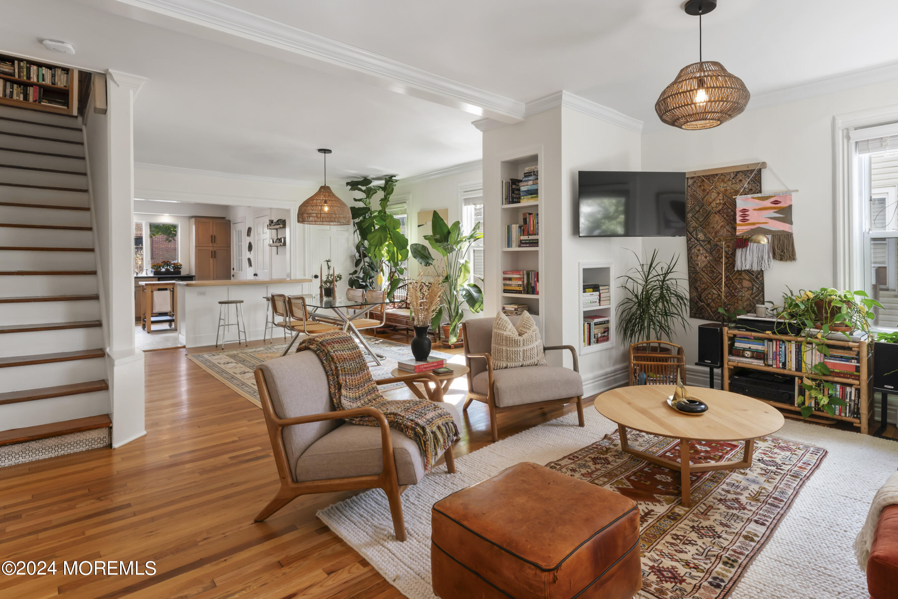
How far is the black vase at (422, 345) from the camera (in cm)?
371.3
